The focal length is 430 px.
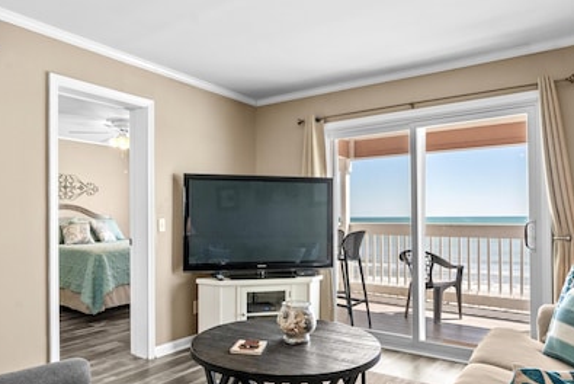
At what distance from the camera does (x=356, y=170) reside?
4.57m

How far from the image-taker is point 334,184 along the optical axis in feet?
14.7

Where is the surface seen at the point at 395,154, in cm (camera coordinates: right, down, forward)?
(104, -35, 433)

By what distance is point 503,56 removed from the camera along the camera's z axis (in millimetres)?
3684

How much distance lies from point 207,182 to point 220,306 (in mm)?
1128

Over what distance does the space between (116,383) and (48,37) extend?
2.53 m

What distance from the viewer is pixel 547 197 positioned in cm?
348

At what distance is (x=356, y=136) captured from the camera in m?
4.45

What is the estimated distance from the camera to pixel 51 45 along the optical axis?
304 cm

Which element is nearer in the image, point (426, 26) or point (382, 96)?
point (426, 26)

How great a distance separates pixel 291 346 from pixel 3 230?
1987mm

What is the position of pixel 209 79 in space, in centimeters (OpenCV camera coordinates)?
(-77, -109, 426)

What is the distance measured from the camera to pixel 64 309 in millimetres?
5507

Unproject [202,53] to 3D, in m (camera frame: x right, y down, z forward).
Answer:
(-0.70, -1.13, 3.58)

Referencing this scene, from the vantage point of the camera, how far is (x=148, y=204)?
3746mm

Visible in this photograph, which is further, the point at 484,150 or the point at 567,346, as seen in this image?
the point at 484,150

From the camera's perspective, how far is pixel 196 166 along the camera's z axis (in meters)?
4.24

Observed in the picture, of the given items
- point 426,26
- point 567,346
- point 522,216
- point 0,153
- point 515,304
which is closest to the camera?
point 567,346

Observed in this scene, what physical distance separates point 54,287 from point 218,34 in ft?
7.10

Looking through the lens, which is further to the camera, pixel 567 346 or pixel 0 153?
pixel 0 153

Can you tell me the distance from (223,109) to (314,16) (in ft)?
6.06

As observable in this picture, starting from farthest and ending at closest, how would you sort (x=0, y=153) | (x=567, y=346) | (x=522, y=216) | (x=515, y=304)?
(x=515, y=304), (x=522, y=216), (x=0, y=153), (x=567, y=346)

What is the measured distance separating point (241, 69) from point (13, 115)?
76.2 inches
